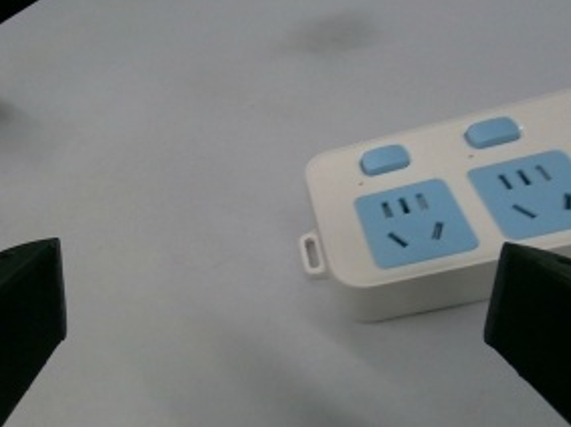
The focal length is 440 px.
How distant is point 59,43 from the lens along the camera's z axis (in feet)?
1.331

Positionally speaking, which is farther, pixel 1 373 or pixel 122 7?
pixel 122 7

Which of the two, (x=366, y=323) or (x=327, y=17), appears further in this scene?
(x=327, y=17)

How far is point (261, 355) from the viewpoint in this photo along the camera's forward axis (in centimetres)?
17.1

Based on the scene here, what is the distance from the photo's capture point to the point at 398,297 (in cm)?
15.9

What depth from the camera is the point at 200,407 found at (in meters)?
0.162

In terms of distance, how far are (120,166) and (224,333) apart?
14.0cm

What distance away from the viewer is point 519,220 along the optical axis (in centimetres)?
15.6

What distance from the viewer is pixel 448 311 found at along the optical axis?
6.70 inches

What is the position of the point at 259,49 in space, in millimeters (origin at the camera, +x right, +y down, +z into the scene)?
(-20, -118, 315)

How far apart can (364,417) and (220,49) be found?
27.1 centimetres

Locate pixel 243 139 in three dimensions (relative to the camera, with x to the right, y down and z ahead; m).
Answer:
(-0.025, -0.043, 0.255)

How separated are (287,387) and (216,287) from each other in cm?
5.5

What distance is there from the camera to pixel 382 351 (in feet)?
0.540

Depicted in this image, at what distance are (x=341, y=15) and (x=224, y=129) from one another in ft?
0.427

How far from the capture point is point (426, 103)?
0.243 metres

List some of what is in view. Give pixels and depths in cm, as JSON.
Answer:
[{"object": "strip", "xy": [499, 206], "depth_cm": 16.1}]

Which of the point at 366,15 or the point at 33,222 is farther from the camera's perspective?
the point at 366,15
